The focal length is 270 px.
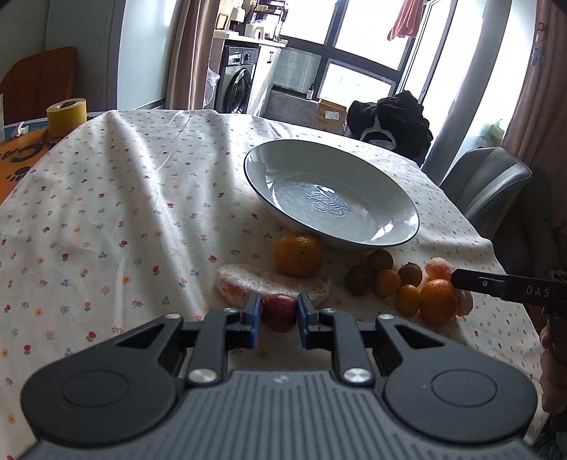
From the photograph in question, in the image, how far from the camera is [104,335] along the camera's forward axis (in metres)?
0.135

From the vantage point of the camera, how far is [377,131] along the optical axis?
3.710 ft

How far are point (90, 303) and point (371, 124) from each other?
127.9cm

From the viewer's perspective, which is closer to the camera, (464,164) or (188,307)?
(188,307)

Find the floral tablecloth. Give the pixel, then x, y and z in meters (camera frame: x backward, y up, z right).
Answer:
(124,219), at (-0.211, 0.015, -0.143)

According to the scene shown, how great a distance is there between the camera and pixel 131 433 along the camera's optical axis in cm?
3.5

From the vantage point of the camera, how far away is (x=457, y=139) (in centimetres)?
103.8

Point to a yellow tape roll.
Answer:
(66,117)

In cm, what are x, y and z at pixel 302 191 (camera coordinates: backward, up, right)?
(-30.5, 5.2, 2.7)

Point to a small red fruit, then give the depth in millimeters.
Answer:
[279, 311], 124 millimeters

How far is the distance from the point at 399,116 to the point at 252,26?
131.1 centimetres

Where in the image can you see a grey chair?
[486, 184]

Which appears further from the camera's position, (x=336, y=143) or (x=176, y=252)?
(x=336, y=143)

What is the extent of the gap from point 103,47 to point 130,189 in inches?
32.25

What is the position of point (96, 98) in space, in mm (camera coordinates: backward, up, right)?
(-686, 500, -666)

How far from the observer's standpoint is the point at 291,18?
206.9 centimetres

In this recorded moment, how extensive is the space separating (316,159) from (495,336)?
0.326 m

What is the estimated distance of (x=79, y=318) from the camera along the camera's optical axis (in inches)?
5.35

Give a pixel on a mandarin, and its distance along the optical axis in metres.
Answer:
(299, 254), 0.196 metres

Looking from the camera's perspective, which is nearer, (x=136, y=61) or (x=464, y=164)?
(x=136, y=61)

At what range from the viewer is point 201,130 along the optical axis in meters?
0.399

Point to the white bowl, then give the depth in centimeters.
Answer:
(405, 237), 24.1 centimeters

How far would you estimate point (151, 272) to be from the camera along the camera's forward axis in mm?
181
